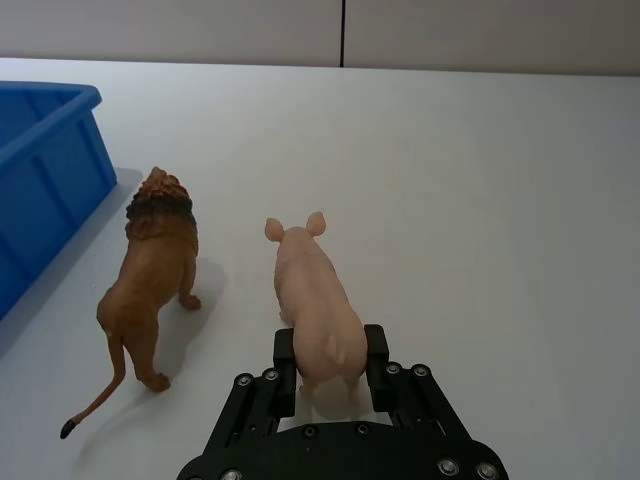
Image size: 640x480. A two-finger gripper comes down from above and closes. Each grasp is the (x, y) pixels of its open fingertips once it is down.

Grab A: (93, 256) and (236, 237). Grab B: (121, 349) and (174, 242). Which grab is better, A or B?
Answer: A

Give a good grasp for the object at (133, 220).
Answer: [[97, 276], [218, 270]]

